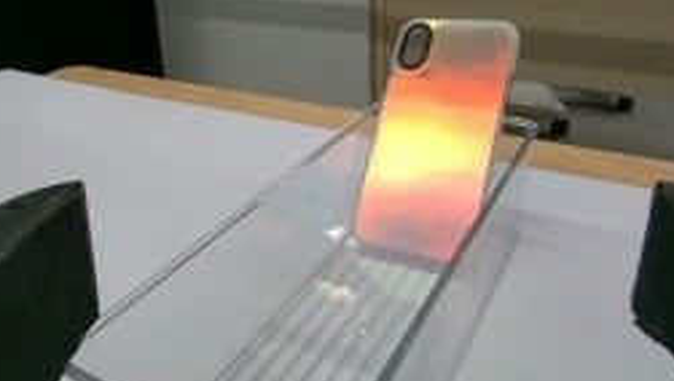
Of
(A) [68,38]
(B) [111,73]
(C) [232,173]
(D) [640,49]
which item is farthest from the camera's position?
(A) [68,38]

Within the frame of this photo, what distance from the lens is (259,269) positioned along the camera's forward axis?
0.920ft

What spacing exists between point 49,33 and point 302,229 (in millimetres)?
1522

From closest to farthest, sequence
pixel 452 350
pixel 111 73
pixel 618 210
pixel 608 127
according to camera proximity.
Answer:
pixel 452 350, pixel 618 210, pixel 111 73, pixel 608 127

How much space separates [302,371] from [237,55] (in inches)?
64.92

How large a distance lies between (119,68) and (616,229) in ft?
5.20

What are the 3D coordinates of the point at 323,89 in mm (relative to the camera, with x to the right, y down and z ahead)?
(-42, -300, 1726)

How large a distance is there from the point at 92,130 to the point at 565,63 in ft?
3.85

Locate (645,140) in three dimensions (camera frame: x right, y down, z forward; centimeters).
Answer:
(97.0, -15.8, 187.1)

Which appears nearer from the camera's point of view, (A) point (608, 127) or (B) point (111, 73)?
(B) point (111, 73)

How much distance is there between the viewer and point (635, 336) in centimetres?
28.5

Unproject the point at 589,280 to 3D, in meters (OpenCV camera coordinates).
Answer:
(0.136, 0.048, 0.323)

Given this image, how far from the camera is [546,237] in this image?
1.186ft

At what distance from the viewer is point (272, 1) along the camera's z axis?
1650mm

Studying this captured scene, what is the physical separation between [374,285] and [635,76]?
1236mm

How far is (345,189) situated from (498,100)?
0.10m

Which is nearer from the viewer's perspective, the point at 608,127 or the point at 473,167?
the point at 473,167

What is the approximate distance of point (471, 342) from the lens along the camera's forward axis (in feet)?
0.94

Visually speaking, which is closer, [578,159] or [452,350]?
[452,350]

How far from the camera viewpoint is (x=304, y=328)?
11.58 inches

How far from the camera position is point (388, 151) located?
0.35 meters

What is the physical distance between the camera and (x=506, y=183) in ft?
0.90

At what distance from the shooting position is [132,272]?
13.44 inches
